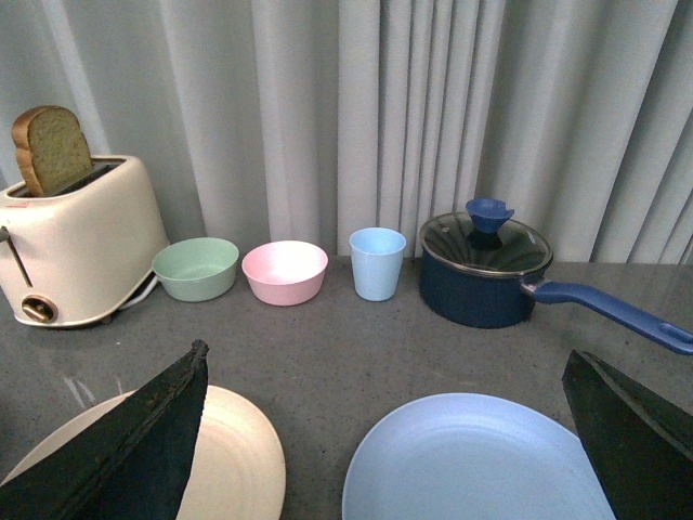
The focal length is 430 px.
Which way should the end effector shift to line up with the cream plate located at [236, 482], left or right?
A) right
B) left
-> B) left
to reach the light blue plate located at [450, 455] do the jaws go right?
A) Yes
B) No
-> A) Yes
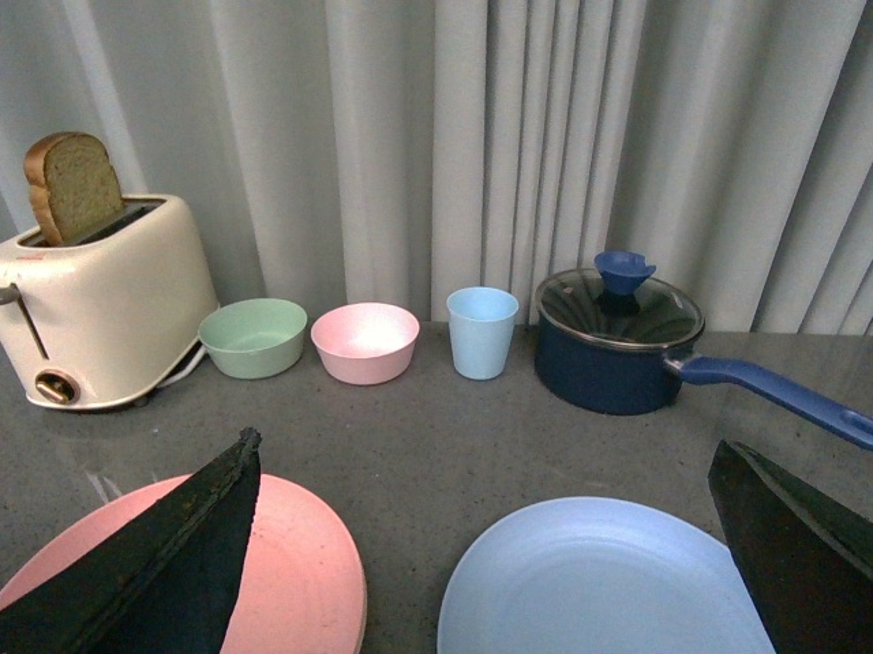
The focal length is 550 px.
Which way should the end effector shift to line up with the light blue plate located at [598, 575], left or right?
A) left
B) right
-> B) right
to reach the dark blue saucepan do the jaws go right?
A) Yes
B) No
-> A) Yes
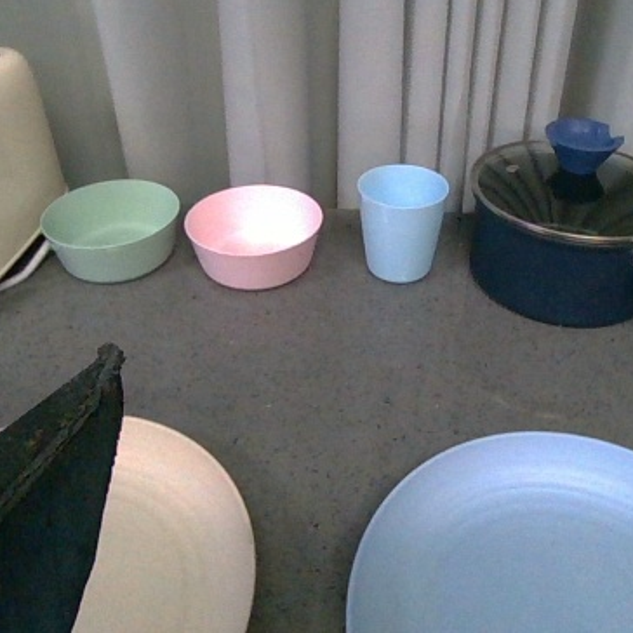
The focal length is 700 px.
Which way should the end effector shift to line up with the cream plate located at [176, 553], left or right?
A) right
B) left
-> B) left
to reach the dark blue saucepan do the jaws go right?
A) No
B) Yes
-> B) Yes
